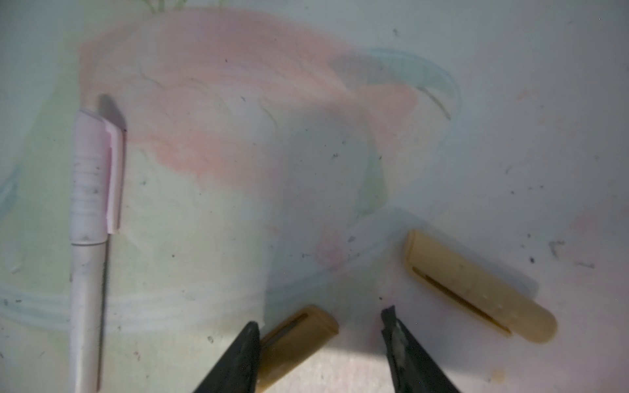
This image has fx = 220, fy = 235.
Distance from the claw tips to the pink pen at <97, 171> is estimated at 0.12 meters.
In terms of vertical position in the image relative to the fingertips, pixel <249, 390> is further down.
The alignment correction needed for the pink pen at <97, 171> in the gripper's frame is 0.10 meters to the left and 0.05 meters up.
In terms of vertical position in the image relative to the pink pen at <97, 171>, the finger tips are further down.
